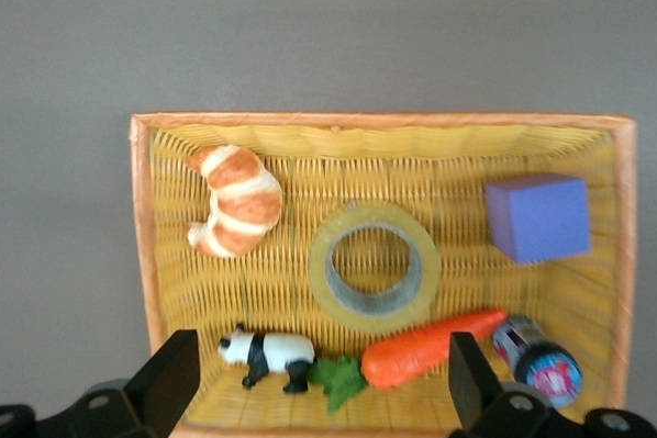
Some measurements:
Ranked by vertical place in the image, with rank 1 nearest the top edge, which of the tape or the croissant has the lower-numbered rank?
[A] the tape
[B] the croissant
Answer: B
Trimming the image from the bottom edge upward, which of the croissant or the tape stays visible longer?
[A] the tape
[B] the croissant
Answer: B
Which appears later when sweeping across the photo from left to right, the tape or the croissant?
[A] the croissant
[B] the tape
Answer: B
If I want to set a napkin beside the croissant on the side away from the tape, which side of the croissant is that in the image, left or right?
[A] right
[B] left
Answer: B
